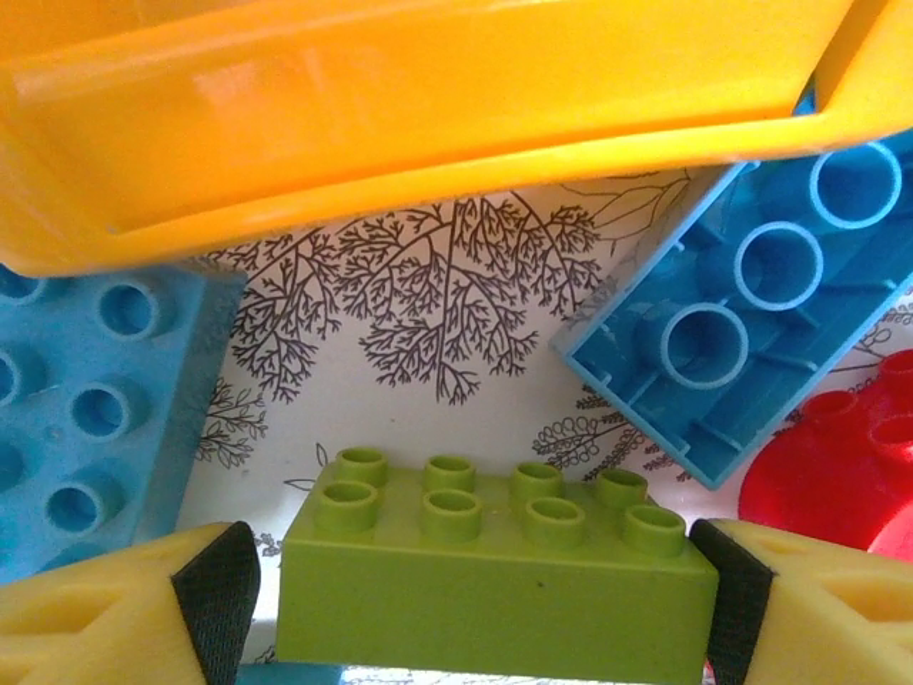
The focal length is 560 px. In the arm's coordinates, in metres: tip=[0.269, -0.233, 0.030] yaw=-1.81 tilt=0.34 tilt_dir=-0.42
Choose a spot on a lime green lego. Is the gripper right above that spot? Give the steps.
Lime green lego: at (445, 567)
Spot straight below the gripper: (472, 546)
Offset right in the image ≈ -0.004 m
Offset up in the image ≈ 0.005 m (as if seen from straight overhead; perspective puts the point's pixel below the landing spot)
Image right, in the arm's axes = (cos(yaw), sin(yaw)) = (cos(-1.81), sin(-1.81)) = (-0.237, -0.972)
Image up, in the arm's axes = (-sin(yaw), cos(yaw)) = (0.972, -0.237)
Move = offset right * image right + offset up * image up = -0.004 * (-0.237, -0.972) + 0.005 * (0.972, -0.237) = (0.006, 0.003) m
Target = tip + move = (0.269, -0.233) + (0.006, 0.003) = (0.275, -0.230) m
Distance to move = sqrt(0.006^2 + 0.003^2) = 0.007 m
Lined up (within 0.02 m)? 0.007 < 0.02, so yes
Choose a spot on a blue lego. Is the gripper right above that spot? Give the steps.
Blue lego: at (111, 357)
Spot straight below the gripper: (472, 546)
Offset right in the image ≈ -0.056 m
Offset up in the image ≈ 0.035 m
Image right, in the arm's axes = (cos(yaw), sin(yaw)) = (cos(-1.81), sin(-1.81)) = (-0.237, -0.972)
Image up, in the arm's axes = (-sin(yaw), cos(yaw)) = (0.972, -0.237)
Move = offset right * image right + offset up * image up = -0.056 * (-0.237, -0.972) + 0.035 * (0.972, -0.237) = (0.047, 0.046) m
Target = tip + move = (0.269, -0.233) + (0.047, 0.046) = (0.316, -0.187) m
Distance to move = sqrt(0.047^2 + 0.046^2) = 0.066 m
Lined up (within 0.02 m)? 0.066 >= 0.02, so no
